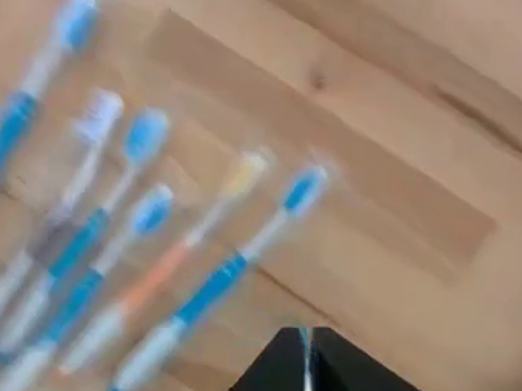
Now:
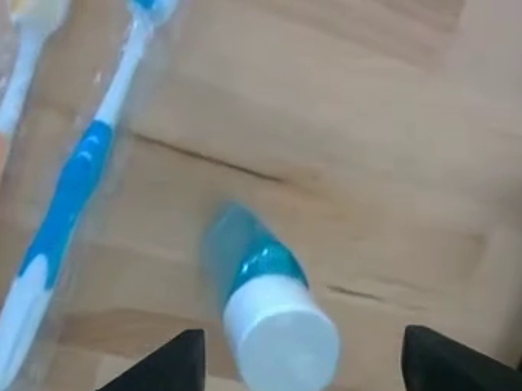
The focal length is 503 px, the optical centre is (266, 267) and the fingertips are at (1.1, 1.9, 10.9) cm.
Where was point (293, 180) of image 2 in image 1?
[333, 317]
